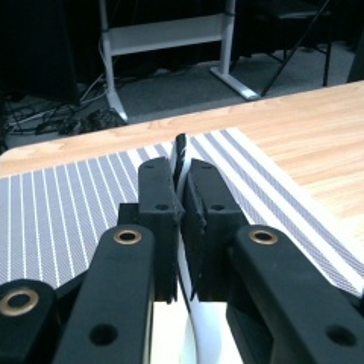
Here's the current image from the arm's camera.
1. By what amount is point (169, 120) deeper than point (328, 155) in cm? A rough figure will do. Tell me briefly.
From the camera, point (169, 120) is more distant than point (328, 155) by 6cm.
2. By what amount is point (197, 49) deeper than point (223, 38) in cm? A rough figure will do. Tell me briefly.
From the camera, point (197, 49) is more distant than point (223, 38) by 30cm.
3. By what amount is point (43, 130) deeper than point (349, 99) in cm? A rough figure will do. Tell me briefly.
From the camera, point (43, 130) is more distant than point (349, 99) by 119cm.
